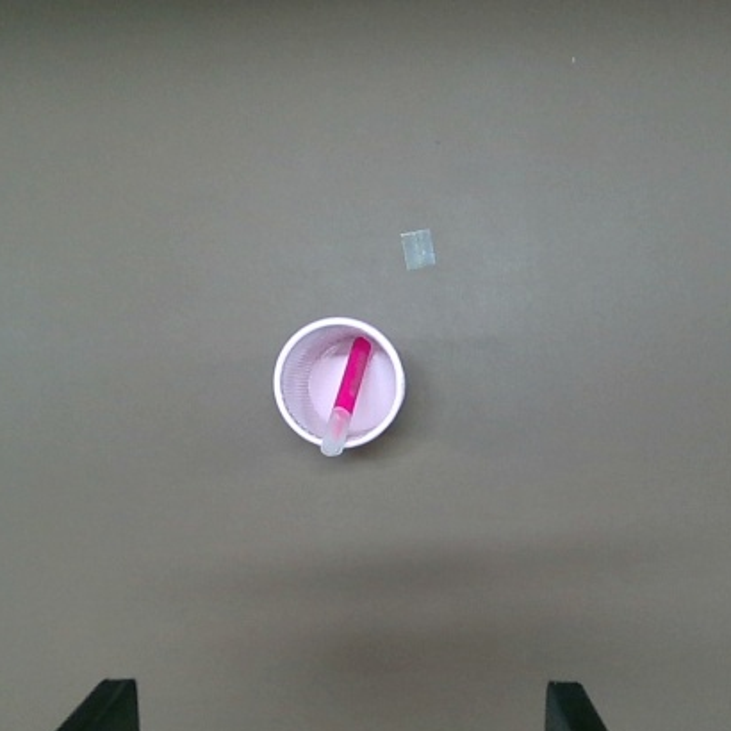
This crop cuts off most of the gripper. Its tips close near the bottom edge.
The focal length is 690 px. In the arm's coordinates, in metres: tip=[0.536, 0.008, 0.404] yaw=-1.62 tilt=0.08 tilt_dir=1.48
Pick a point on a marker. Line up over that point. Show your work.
Marker: at (352, 389)
Going straight down, the gripper lands at: (414, 470)
Error right in the image ≈ -0.044 m
Error up in the image ≈ 0.066 m
Image right, in the arm's axes = (cos(yaw), sin(yaw)) = (cos(-1.62), sin(-1.62)) = (-0.049, -0.999)
Image up, in the arm's axes = (-sin(yaw), cos(yaw)) = (0.999, -0.049)
Move = error right · image right + error up · image up = -0.044 · (-0.049, -0.999) + 0.066 · (0.999, -0.049) = (0.068, 0.041) m
Target = tip + move = (0.536, 0.008) + (0.068, 0.041) = (0.604, 0.049) m
Distance to move = √(0.068² + 0.041²) = 0.079 m
Lined up before the move (within 0.02 m)? 0.079 ≥ 0.02, so no
